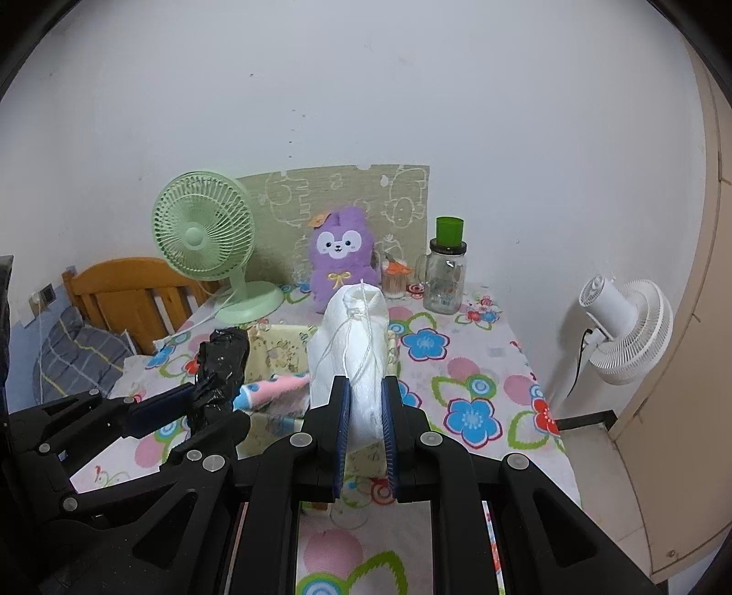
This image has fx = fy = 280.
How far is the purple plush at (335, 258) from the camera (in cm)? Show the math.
True span ≈ 12.8 cm
Edge pixels: (312, 266), (372, 248)
Apparent span = sqrt((372 - 312)^2 + (266 - 248)^2) = 63 px
Depth = focal length * true span / apparent span = 280 * 12.8 / 63 = 56.9 cm
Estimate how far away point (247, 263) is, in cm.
68.7
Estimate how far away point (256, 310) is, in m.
0.575
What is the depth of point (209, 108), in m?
0.466
